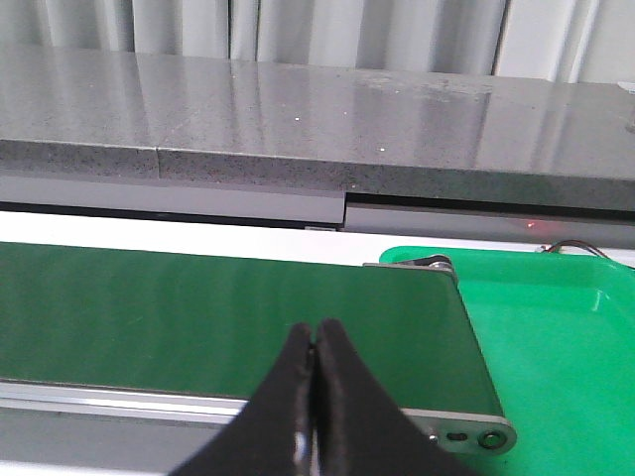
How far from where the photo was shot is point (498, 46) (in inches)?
42.87

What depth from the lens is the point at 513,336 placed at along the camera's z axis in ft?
1.471

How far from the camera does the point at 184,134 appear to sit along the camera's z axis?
2.013 ft

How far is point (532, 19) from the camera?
1.043m

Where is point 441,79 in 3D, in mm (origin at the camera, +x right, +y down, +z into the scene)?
(263, -305, 1020)

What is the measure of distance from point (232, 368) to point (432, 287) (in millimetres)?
172

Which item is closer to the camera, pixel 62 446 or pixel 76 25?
pixel 62 446

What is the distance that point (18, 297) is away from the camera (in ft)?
1.147

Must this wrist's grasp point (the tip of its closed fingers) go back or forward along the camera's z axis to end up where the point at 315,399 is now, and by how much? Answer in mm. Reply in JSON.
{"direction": "back", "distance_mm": 29}

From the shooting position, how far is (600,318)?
18.95 inches

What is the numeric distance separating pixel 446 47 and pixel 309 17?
31.2 centimetres

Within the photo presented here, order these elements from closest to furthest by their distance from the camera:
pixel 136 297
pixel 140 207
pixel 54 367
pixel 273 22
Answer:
pixel 54 367 < pixel 136 297 < pixel 140 207 < pixel 273 22

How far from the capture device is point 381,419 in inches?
2.88

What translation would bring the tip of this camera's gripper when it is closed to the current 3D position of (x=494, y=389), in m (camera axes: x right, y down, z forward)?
(0.106, 0.066, 0.180)

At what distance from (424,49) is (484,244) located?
2.088ft

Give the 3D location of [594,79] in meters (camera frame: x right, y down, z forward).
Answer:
(0.622, -0.325, 1.092)

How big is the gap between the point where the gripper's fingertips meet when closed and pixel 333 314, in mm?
236

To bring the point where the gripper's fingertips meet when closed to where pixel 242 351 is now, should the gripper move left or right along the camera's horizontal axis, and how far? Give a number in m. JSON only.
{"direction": "left", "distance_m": 0.049}

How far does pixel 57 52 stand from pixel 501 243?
968 mm

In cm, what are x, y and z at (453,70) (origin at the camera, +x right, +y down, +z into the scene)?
(31.7, -35.3, 111.4)

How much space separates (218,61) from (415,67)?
43.5cm

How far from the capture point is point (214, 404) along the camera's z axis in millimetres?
281

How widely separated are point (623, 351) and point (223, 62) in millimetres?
898

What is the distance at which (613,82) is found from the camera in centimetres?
109.3

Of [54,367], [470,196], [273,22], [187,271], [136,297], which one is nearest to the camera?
[54,367]

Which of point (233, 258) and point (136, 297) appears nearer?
point (136, 297)
